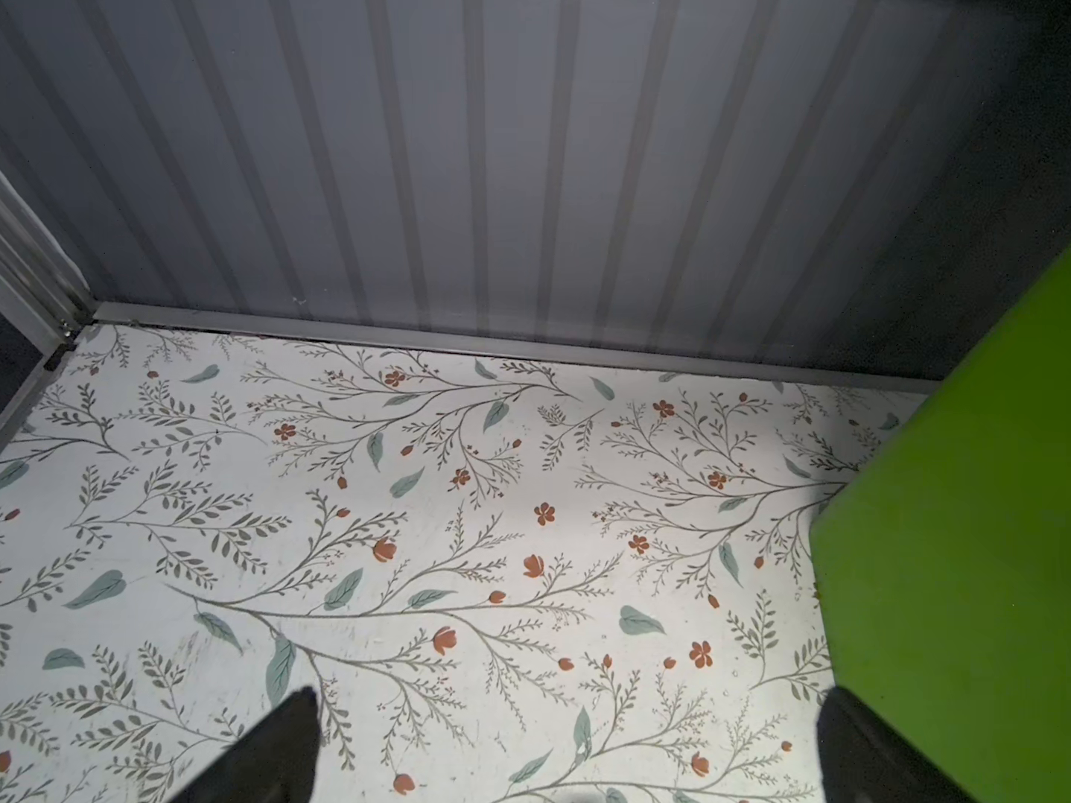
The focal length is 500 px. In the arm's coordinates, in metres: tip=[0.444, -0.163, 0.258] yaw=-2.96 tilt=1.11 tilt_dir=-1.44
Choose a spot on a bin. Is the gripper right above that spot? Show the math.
Bin: at (1050, 565)
Going straight down, the gripper lands at: (515, 799)
Gap right in the image ≈ 0.206 m
Gap up in the image ≈ 0.064 m
Image right, in the arm's axes = (cos(yaw), sin(yaw)) = (cos(-2.96), sin(-2.96)) = (-0.984, -0.181)
Image up, in the arm's axes = (-sin(yaw), cos(yaw)) = (0.181, -0.984)
Move = gap right × image right + gap up × image up = 0.206 × (-0.984, -0.181) + 0.064 × (0.181, -0.984) = (-0.191, -0.100) m
New position = tip + move = (0.444, -0.163) + (-0.191, -0.100) = (0.253, -0.263) m
Length of the move = √((-0.191)² + (-0.100)²) = 0.216 m
Lined up (within 0.02 m)? 0.216 ≥ 0.02, so no
